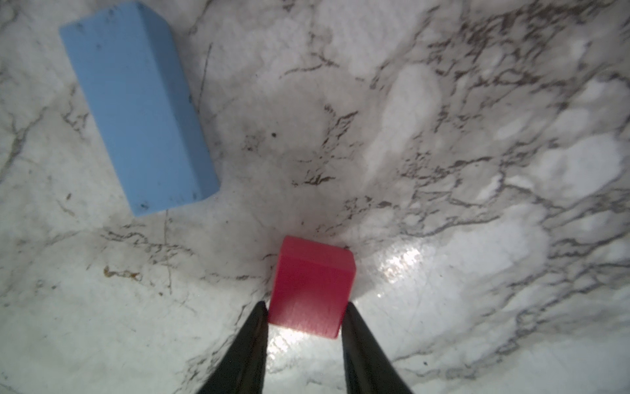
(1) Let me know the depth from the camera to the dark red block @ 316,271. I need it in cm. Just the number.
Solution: 8.2
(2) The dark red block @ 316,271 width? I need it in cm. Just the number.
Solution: 2.9
